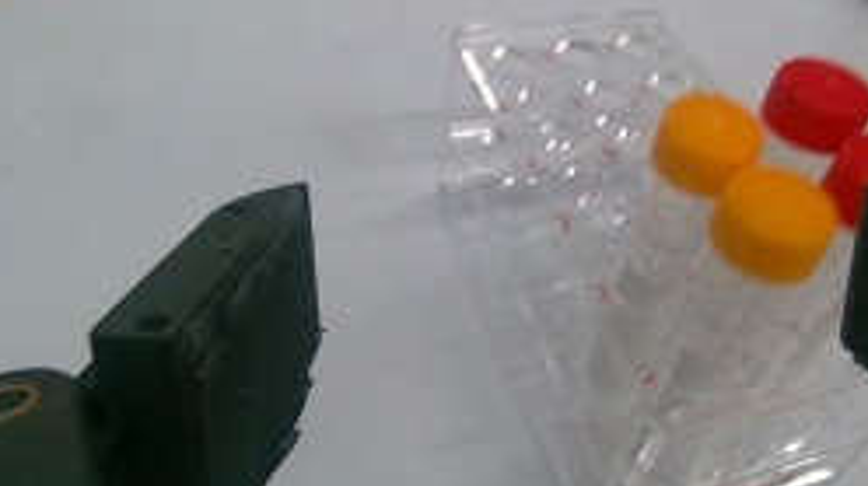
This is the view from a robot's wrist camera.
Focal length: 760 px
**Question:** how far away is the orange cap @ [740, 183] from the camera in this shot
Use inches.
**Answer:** around 5.6 inches

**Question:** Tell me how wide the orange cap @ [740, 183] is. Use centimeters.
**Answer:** around 2.1 centimeters

